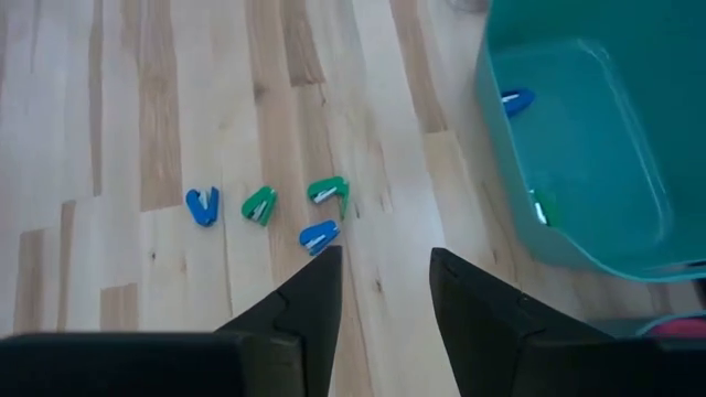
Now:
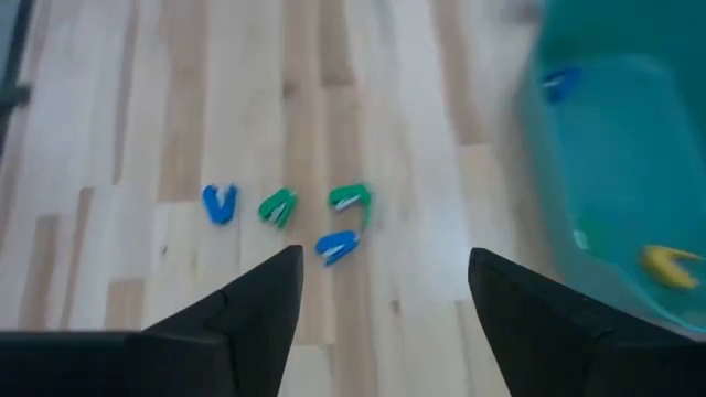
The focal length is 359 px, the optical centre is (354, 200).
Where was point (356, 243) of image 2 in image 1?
[337, 232]
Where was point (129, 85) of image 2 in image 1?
[100, 96]
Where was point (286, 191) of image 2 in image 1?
[267, 189]
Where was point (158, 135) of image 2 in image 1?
[135, 144]
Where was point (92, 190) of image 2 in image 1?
[73, 203]
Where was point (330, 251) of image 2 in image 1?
[313, 242]
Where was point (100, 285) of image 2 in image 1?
[93, 294]
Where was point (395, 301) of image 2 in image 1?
[378, 283]
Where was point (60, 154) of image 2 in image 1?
[36, 170]
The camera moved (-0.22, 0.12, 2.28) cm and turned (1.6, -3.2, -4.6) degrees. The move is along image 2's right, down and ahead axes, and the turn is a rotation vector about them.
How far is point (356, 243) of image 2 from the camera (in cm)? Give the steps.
In image 1: (337, 232)
Lens distortion: small
Corrected for the turn = (337, 232) rotated by (-1.6, 3.2, 4.6) degrees = (354, 241)
Parallax in x = 354 − 356 = -2 px, too small to triangulate
Estimated depth ≈ 33.2 cm
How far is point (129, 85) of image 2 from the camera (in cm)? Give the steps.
In image 1: (100, 96)
Lens distortion: small
Corrected for the turn = (100, 96) rotated by (-1.6, 3.2, 4.6) degrees = (139, 92)
Parallax in x = 139 − 129 = 10 px
Pixels from centre = 139 − 354 = -215 px
Depth = (focal length × move right − pixels from centre × move ahead) ÷ parallax = (359 × (-0.22) − (-215) × 2.28) ÷ 10 = (-78.98 − (-490.2)) ÷ 10 = 411.22 ÷ 10 = 41.1 cm
